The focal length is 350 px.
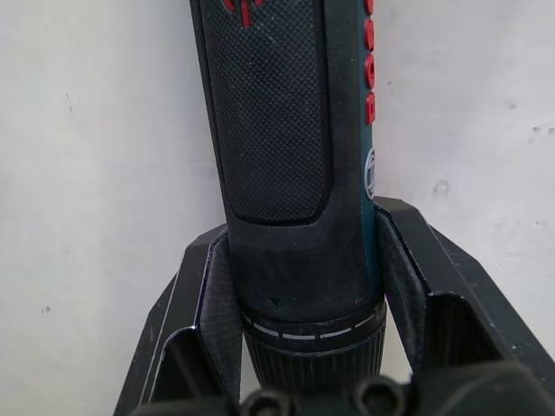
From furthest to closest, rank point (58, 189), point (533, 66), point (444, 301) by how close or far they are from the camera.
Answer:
point (58, 189)
point (533, 66)
point (444, 301)

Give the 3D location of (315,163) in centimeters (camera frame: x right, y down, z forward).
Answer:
(0.7, -0.9, 6.8)

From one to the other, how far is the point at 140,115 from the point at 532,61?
10.1cm

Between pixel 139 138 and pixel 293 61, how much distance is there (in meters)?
0.06

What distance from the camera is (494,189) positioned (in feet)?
0.32

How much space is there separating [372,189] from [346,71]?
0.03 meters

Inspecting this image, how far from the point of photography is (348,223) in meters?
0.07

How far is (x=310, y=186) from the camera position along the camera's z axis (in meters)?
0.07

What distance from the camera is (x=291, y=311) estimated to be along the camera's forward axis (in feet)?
0.26

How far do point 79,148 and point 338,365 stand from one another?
95 millimetres

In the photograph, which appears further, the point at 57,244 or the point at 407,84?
the point at 57,244

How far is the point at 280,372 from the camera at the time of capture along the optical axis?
0.09m

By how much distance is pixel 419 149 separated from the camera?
93 mm

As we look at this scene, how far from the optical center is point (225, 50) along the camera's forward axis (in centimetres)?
6.4

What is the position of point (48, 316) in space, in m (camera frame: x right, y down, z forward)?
(-0.086, 0.041, 0.131)

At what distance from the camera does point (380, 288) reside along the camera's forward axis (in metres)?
0.08

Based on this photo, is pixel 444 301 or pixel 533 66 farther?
pixel 533 66

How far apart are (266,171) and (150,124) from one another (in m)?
0.04

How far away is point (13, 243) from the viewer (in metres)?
0.12

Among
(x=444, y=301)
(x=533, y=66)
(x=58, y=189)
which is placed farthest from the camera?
(x=58, y=189)

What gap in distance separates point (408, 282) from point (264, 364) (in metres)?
0.04

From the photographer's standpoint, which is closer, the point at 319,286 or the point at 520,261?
the point at 319,286

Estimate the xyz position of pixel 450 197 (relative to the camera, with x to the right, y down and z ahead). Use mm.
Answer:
(49, -3, 99)
